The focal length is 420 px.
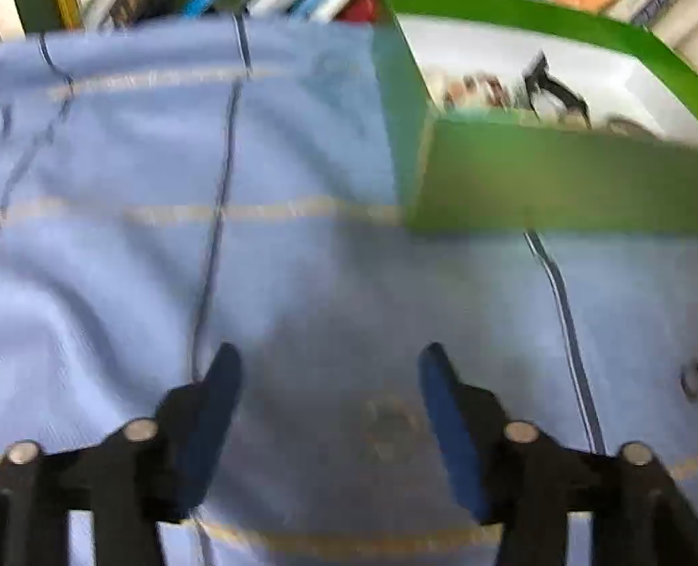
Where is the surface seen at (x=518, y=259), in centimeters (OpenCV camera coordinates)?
(8.6, -1.1, 20.0)

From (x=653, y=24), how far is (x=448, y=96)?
27.9 cm

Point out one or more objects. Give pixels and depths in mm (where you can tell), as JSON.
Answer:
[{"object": "blue cloth", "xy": [59, 222], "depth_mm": 200}, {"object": "small ring", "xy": [694, 381]}]

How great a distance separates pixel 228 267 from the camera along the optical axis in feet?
0.628

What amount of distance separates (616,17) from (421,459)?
1.349 feet

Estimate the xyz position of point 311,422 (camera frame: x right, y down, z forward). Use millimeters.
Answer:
(-14, 53, 152)

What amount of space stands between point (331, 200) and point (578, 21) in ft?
0.951

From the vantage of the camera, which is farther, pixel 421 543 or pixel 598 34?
pixel 598 34

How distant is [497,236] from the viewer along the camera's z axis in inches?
8.11

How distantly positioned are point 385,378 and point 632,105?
1.194ft

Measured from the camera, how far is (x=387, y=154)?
0.795 feet

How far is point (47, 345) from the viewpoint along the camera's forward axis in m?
0.155

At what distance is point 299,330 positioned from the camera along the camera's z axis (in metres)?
0.175

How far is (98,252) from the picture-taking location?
18.9 cm

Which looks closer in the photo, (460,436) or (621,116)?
(460,436)

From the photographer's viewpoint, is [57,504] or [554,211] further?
[554,211]

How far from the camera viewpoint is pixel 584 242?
0.682ft

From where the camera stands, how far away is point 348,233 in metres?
0.205
